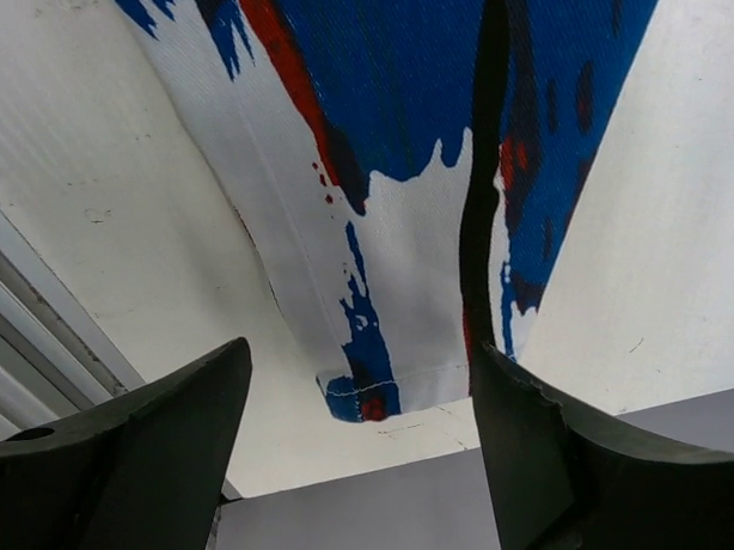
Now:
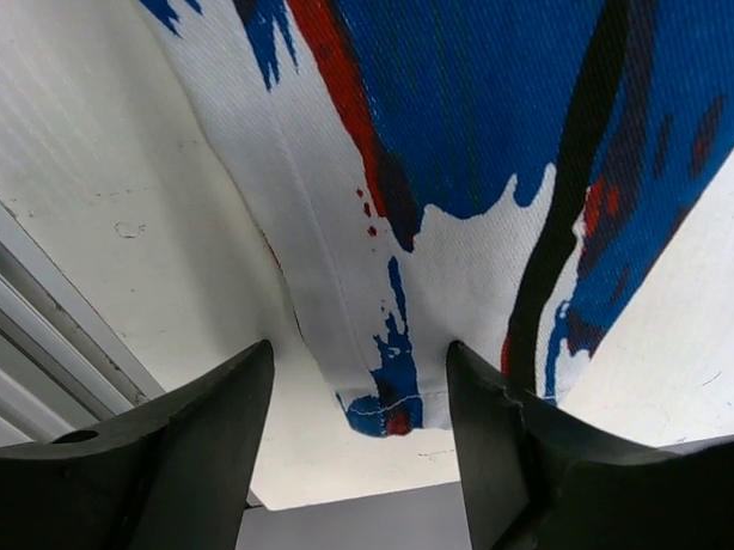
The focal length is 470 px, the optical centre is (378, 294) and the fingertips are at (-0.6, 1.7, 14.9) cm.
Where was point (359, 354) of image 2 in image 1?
[331, 328]
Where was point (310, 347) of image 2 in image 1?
[286, 319]
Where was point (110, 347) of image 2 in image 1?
[88, 335]
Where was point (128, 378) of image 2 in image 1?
[107, 369]
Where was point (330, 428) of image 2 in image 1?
[309, 408]
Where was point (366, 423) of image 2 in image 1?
[342, 407]
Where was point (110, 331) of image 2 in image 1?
[85, 314]
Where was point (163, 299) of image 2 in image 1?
[132, 280]
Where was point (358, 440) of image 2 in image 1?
[336, 425]
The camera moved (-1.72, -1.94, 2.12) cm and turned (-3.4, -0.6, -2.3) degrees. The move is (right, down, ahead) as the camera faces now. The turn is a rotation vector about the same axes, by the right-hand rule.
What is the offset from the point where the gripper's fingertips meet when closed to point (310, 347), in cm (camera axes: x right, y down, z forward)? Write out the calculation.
Same point in image 1: (286, 319)
Lens distortion: small
With the camera's turn undone = (286, 319) rotated by (3.4, 0.6, 2.3) degrees = (291, 287)
Parallax in y = 287 - 347 = -60 px
Pixels from centre = 287 - 294 = -7 px
Depth = (focal length × move down - pixels from centre × move ahead) / parallax = (470 × (-1.94) - (-7) × 2.12) / (-60) = (-911.8 - (-14.84)) / (-60) = -896.96 / (-60) = 14.9 cm
Right of the camera = (x - centre x) × depth / focal length = (310 - 378) × 14.9 / 470 = -2.2 cm
Down from the camera = (y - centre y) × depth / focal length = (347 - 294) × 14.9 / 470 = 1.7 cm
From the fingertips = (right, down, depth) - fingertips = (-2.2, 1.7, 14.9) - (-0.6, 1.7, 14.9) = (-1.6, 0.0, 0.0) cm
Between the fingers? yes
